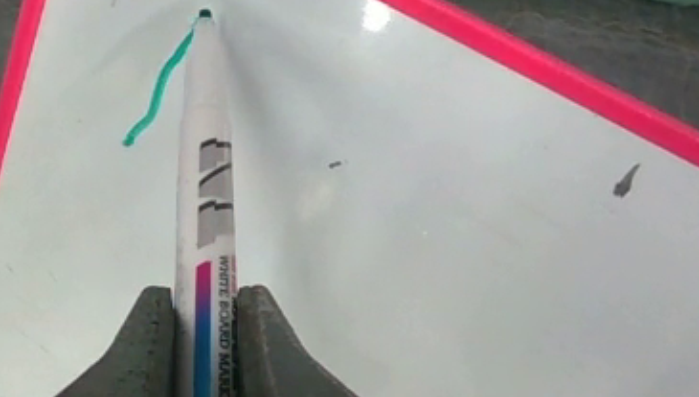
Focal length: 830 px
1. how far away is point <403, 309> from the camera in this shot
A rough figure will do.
21 cm
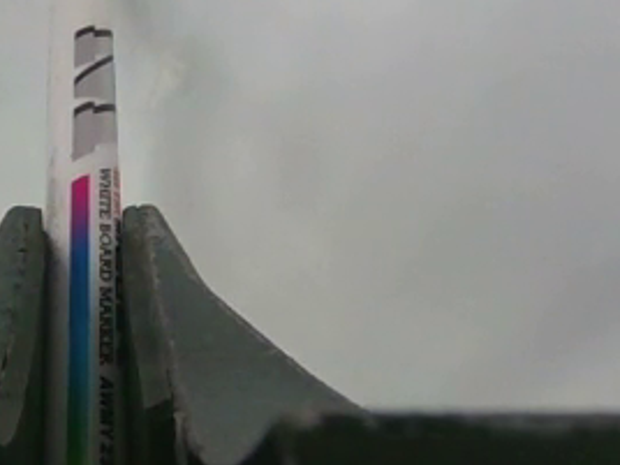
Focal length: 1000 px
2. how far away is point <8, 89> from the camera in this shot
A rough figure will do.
20 cm
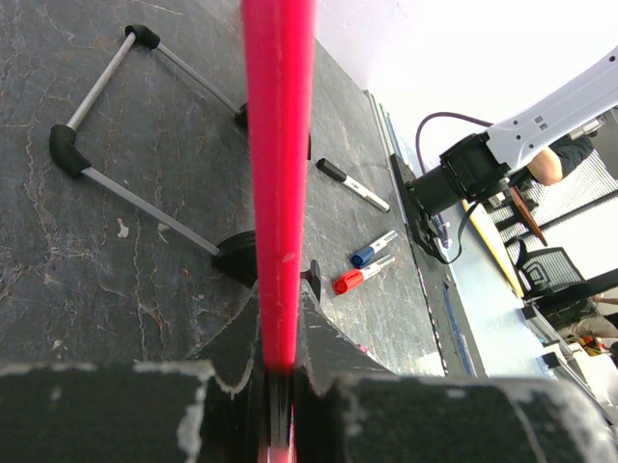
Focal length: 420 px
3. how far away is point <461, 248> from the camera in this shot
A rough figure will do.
73 cm
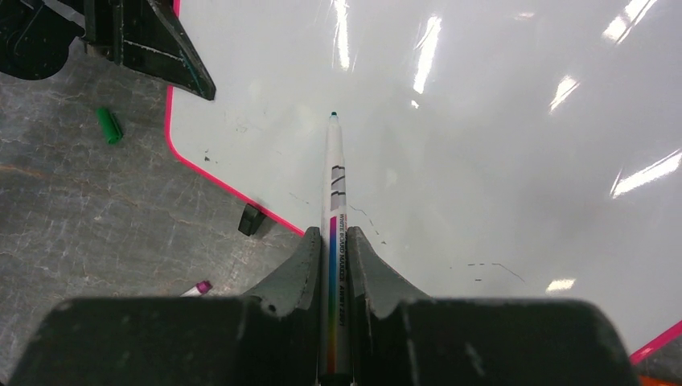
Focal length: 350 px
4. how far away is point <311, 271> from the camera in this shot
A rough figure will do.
10 cm
